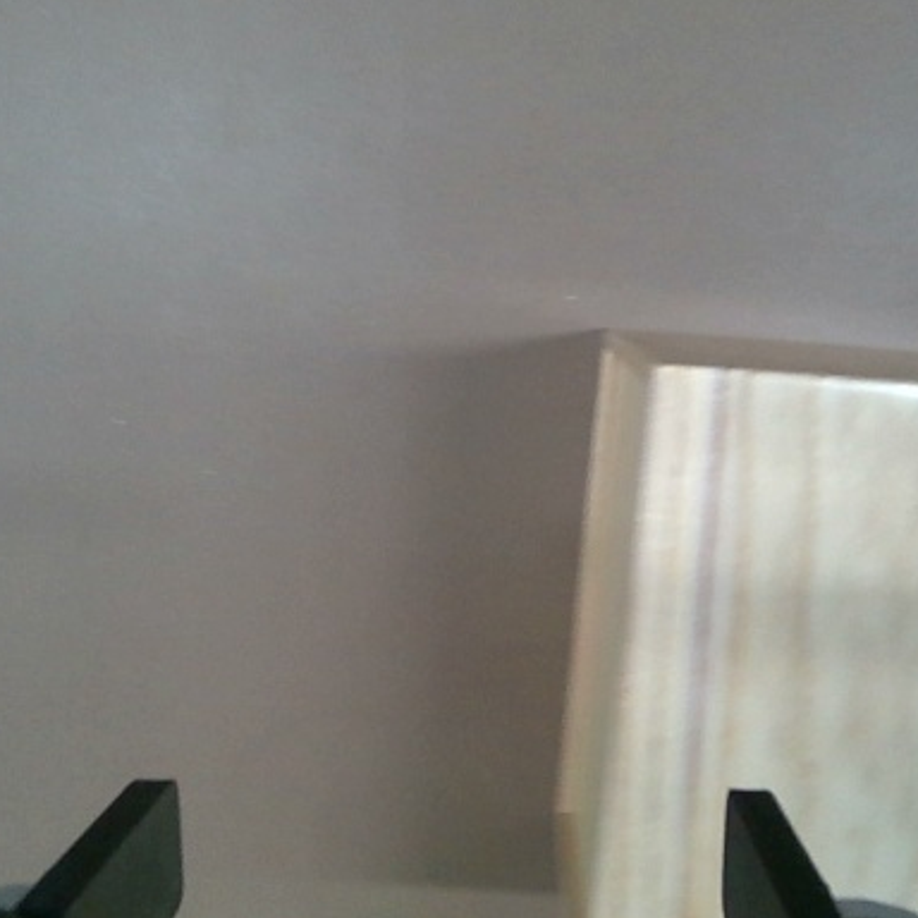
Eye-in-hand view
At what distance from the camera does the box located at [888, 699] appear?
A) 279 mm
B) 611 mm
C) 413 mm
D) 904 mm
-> C
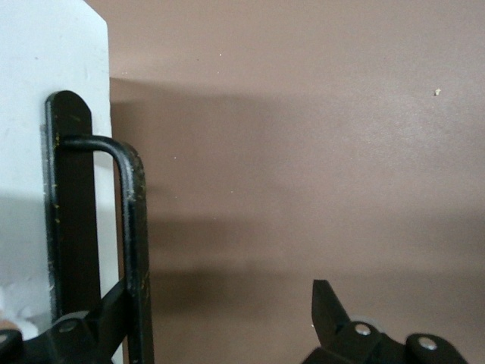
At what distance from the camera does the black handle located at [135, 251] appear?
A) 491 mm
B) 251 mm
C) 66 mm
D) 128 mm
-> D
